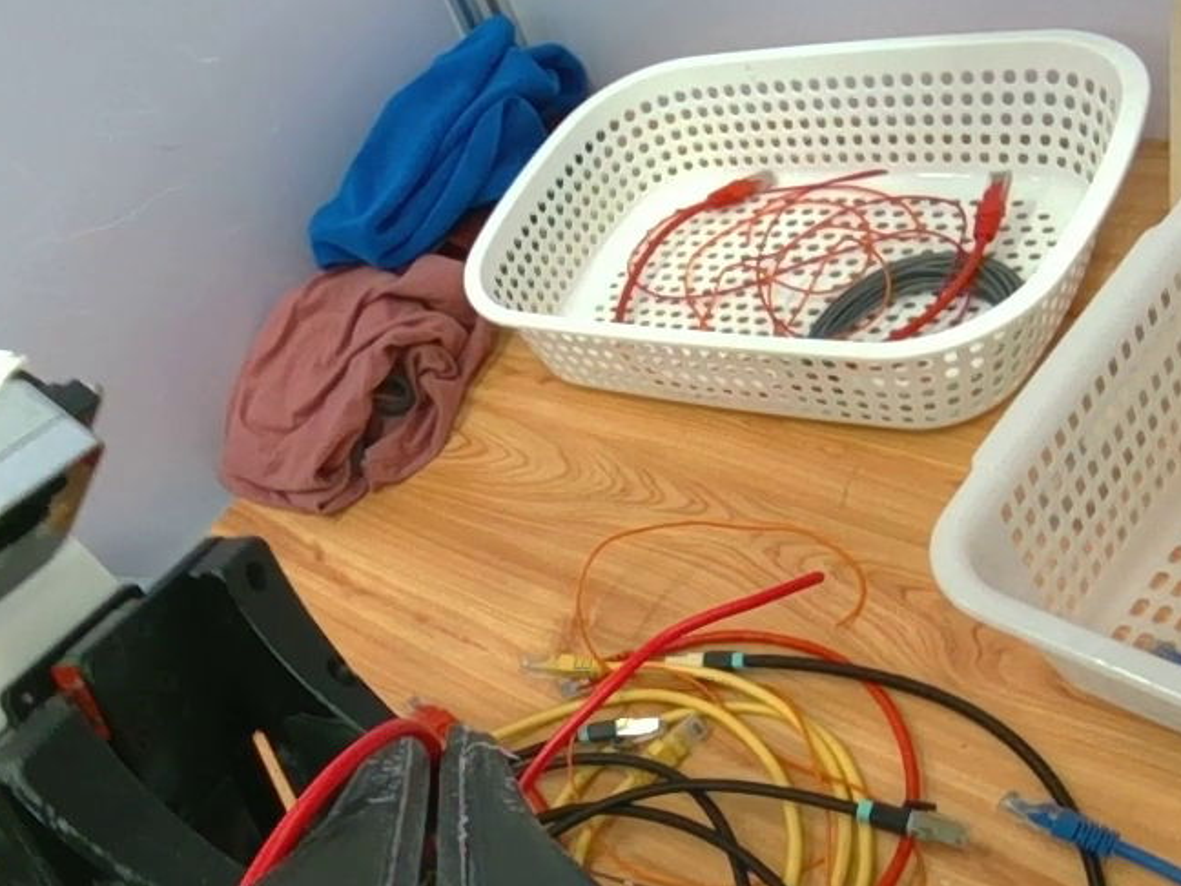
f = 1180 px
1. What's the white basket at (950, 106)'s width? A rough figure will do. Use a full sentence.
From the image, the width of the white basket at (950, 106) is estimated at 35 centimetres.
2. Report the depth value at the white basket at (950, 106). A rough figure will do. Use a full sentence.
The camera is separated from the white basket at (950, 106) by 68 centimetres.
